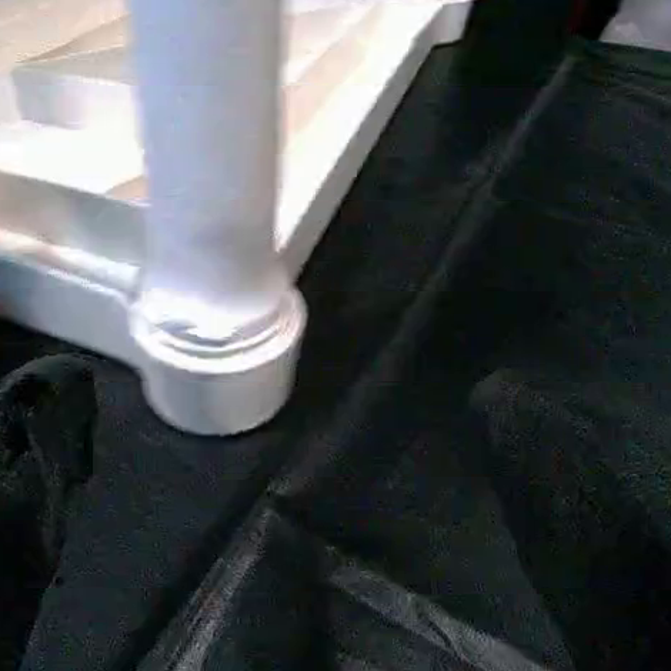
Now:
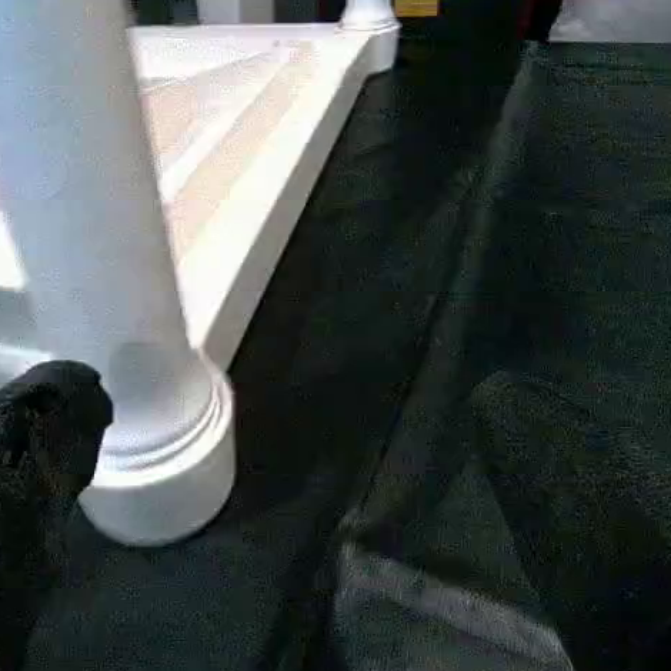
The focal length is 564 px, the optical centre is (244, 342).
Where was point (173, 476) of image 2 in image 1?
moved
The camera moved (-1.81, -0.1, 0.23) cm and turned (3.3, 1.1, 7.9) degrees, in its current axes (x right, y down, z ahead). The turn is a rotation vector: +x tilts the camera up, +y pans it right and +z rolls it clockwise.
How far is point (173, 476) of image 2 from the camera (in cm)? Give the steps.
In image 1: it moved, so can't triangulate
Estimated depth ≈ 14.2 cm
